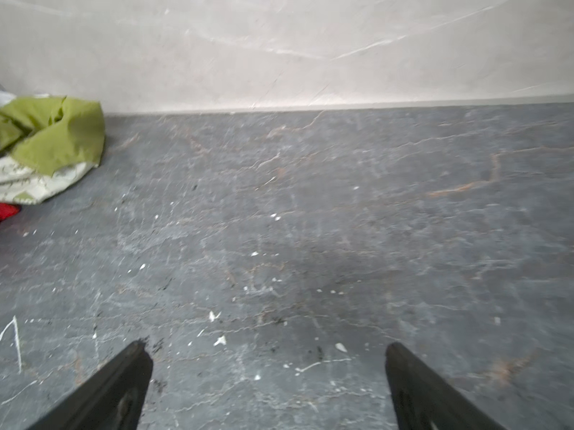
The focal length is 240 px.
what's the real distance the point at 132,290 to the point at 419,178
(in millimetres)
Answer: 366 mm
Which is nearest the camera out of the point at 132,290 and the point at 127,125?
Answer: the point at 132,290
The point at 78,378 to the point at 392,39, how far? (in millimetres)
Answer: 542 mm
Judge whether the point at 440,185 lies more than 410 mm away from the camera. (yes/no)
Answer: no
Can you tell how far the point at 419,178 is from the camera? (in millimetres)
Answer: 314 mm
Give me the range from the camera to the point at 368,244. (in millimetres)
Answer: 271 mm
